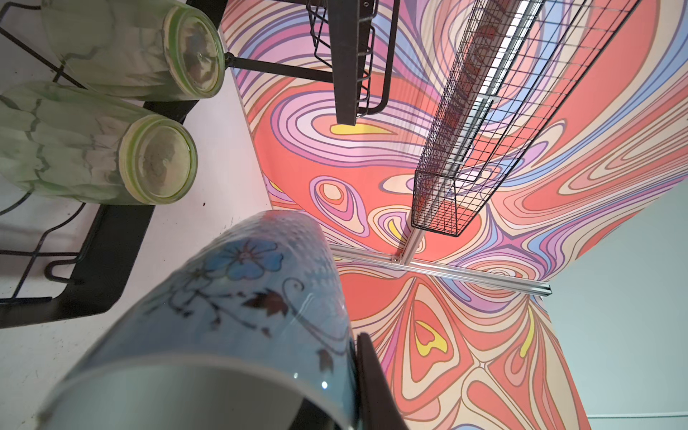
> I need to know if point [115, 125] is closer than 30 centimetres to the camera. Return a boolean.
True
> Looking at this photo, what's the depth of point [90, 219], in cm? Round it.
It's roughly 22 centimetres from the lens.
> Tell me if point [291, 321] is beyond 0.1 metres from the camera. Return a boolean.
False
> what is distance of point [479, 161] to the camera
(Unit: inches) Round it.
Depth: 21 inches.
